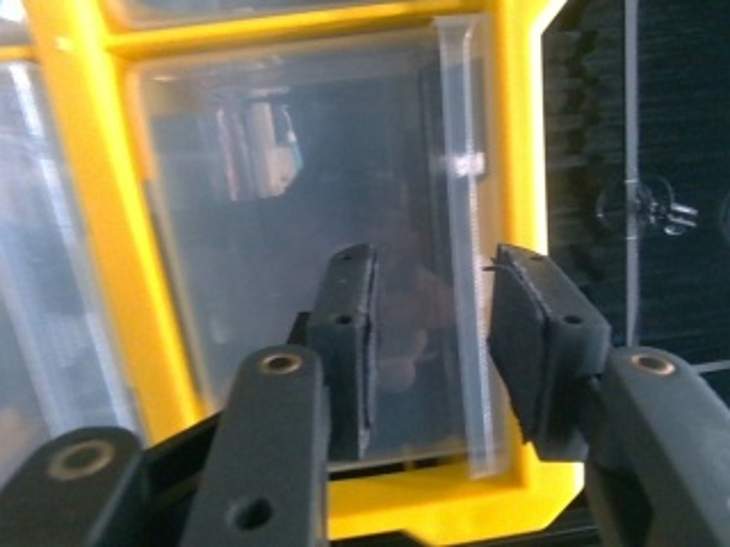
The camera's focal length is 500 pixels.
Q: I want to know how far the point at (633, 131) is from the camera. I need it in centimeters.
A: approximately 190 cm
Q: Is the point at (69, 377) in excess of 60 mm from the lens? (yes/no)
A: yes
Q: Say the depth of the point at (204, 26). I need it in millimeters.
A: approximately 110 mm
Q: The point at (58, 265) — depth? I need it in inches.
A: approximately 5 in
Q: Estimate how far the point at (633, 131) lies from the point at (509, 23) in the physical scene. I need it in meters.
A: approximately 2.13 m
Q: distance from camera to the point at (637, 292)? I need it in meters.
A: approximately 2.05 m
